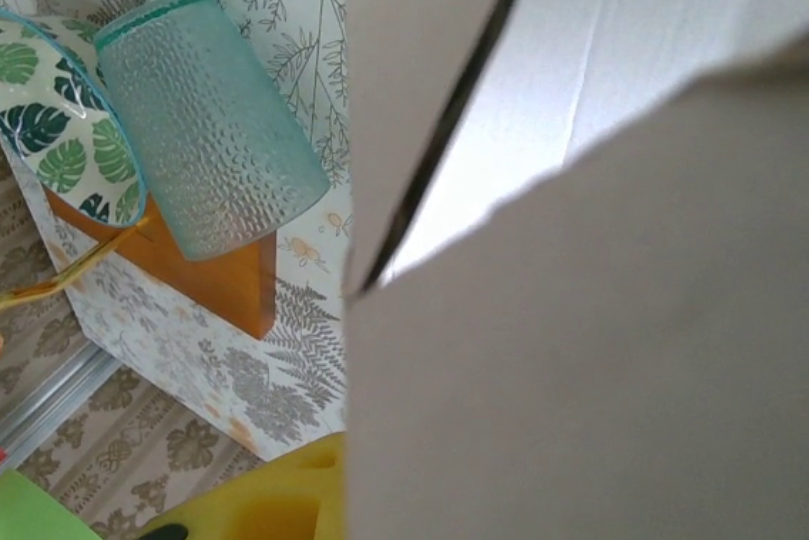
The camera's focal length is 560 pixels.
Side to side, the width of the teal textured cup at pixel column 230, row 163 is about 64 mm.
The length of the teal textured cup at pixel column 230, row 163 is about 99 mm.
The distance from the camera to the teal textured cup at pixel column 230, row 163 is 221 mm.
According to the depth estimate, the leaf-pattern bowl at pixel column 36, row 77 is 312 mm from the camera.
